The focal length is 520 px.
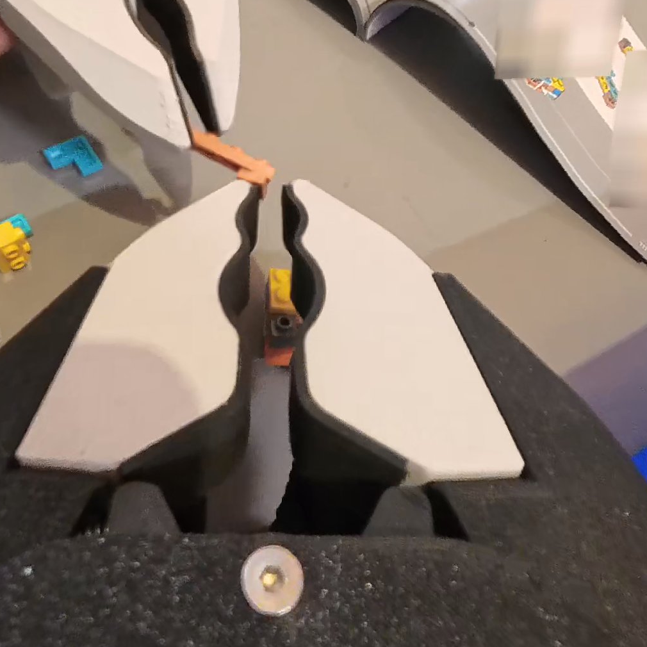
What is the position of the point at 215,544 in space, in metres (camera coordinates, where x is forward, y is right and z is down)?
(0.058, -0.012, 0.021)

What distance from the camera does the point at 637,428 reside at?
0.207 meters

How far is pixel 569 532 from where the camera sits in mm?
68

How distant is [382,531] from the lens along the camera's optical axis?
6.4cm

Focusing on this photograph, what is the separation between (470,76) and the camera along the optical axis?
0.823 ft

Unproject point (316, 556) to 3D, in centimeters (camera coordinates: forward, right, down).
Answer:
(5.8, -0.1, 2.2)

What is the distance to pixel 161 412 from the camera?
7.2 centimetres

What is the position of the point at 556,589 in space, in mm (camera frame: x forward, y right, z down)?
(63, 23, 26)

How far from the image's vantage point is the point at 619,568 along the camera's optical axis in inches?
2.58

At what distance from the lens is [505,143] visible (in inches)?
9.48

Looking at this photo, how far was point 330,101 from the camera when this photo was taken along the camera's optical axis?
8.79 inches

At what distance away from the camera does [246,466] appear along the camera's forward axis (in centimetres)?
16.8
